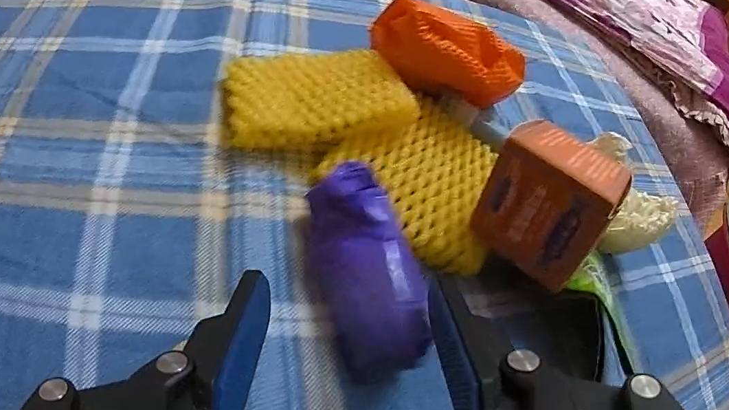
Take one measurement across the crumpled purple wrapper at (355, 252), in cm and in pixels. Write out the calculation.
Actual size ≈ 7.2 cm
Endpoints: (323, 177), (405, 370)
Size in the image = √((405 − 323)² + (370 − 177)²) = 210 px
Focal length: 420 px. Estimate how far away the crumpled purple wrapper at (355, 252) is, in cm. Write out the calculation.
Distance from the camera = focal length × actual size ÷ size in the image = 420 × 7.2 ÷ 210 = 14.4 cm
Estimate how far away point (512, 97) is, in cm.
26.9
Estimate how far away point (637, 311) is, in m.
0.183
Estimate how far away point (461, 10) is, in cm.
33.1
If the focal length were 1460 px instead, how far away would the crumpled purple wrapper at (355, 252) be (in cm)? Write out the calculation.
Distance from the camera = focal length × actual size ÷ size in the image = 1460 × 7.2 ÷ 210 = 50.1 cm
